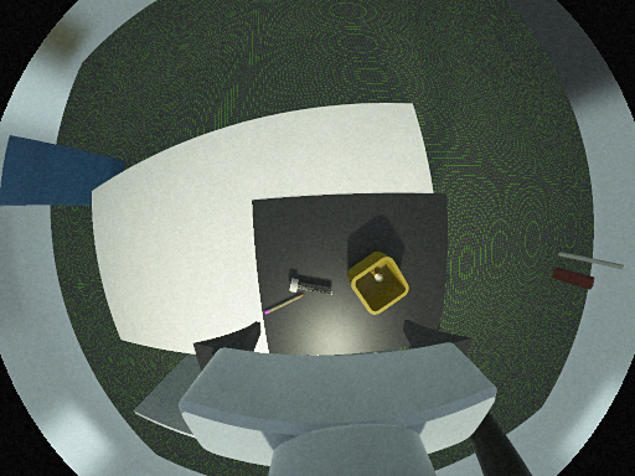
Operator: distance from camera to the spot at pixel (337, 89) (inches)? Roughly is fine. Don't use digits.
Robot: forty-eight inches
Operator: distance from camera to the bin at (373, 288) (inches)? Roughly is fine. Don't use digits.
Robot: nineteen inches
Operator: distance from camera to the spot at pixel (189, 44) (inches)? Roughly is fine. Don't use digits.
Robot: forty-six inches
Operator: distance from camera to the bolt at (308, 286) (inches)? Roughly is fine. Don't use digits.
Robot: eighteen inches
Operator: distance from camera to the pencil at (283, 304) (inches)? Roughly is fine. Don't use digits.
Robot: nineteen inches
Operator: distance from camera to the spot at pixel (550, 258) (inches)? Roughly is fine. Don't use digits.
Robot: fifty inches
Operator: Looking at this photo, what's the depth of the spot at pixel (346, 67) (inches)? Roughly is fine. Don't use digits.
Robot: forty-seven inches
